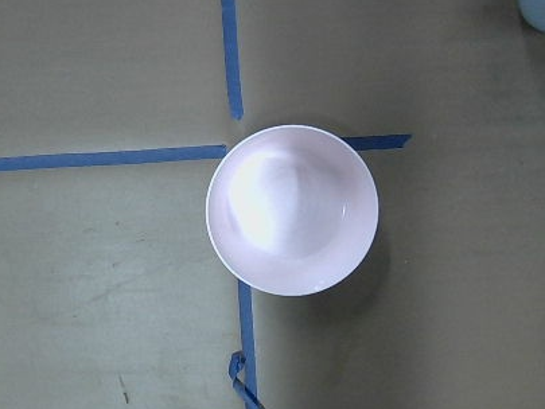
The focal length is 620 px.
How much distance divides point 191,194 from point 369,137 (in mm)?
140

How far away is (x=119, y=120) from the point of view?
46.4cm

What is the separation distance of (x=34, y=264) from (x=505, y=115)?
37.4 cm

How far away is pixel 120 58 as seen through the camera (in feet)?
1.50

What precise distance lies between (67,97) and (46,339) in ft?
0.63

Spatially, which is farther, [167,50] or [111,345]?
[111,345]

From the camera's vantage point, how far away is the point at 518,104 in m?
0.47

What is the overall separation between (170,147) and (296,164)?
3.77 inches

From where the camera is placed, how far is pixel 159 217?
1.554ft

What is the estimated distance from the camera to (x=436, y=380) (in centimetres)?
49.4

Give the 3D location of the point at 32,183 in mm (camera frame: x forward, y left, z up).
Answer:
(469, 182, 16)

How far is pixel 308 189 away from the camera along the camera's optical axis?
1.533 ft

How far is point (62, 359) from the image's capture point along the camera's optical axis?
48.9 centimetres

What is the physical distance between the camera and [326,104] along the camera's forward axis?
1.522ft

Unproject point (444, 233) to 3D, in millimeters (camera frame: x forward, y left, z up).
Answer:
(478, -131, -22)

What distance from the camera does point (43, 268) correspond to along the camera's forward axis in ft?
1.57

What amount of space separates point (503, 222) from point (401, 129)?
0.347ft

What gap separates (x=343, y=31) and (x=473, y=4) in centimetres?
9.3

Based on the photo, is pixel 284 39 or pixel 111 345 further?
pixel 111 345

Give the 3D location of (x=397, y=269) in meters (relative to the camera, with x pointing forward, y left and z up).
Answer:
(0.481, -0.096, -0.050)
